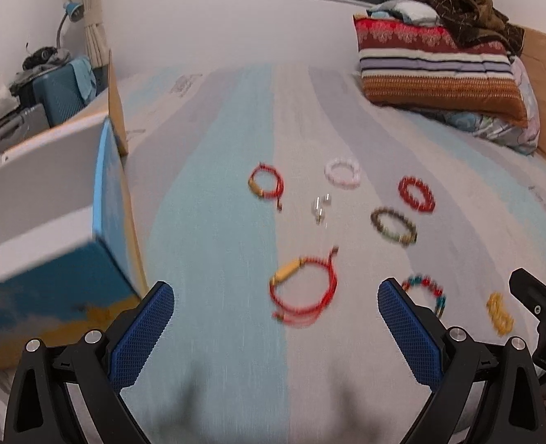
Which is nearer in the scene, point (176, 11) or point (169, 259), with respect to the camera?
point (169, 259)

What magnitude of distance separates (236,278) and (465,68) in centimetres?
96.8

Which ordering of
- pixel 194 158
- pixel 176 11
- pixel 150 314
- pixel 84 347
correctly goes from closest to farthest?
pixel 84 347 → pixel 150 314 → pixel 194 158 → pixel 176 11

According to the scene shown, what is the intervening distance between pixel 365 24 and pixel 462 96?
0.455 meters

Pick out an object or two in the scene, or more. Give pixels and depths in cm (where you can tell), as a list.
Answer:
- striped bedspread (220,192): 33.6 cm
- blue lamp (73,13)
- red cord bracelet (304,292)
- open blue-and-yellow box (52,241)

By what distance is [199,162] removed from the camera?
0.407 m

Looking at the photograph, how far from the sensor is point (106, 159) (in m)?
0.197

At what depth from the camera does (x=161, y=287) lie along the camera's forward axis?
0.331 ft

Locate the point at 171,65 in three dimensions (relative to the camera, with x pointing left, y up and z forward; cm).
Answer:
(52.9, 79.7, 104.0)

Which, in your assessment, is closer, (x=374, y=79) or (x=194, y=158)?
(x=194, y=158)

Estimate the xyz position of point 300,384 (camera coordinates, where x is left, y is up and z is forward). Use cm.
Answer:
(-2.0, -12.4, 16.3)

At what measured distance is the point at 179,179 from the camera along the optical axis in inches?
14.30

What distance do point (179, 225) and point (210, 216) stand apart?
0.128 ft

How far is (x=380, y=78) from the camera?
0.728m

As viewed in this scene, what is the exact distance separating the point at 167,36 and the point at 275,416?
4.695ft

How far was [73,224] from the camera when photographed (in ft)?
0.905

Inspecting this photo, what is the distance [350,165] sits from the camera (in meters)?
0.397

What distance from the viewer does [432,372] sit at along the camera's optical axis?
0.057 meters
